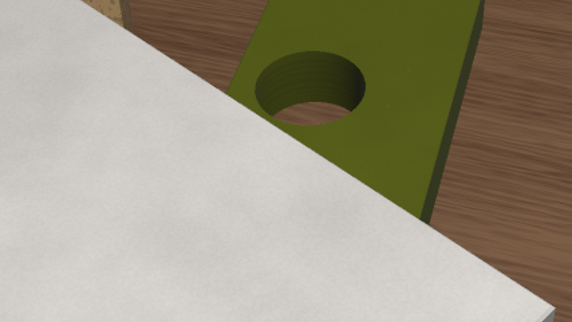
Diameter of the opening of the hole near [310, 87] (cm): 4.2
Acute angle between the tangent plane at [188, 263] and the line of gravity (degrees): 90
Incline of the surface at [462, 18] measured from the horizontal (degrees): 0
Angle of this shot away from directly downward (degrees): 45
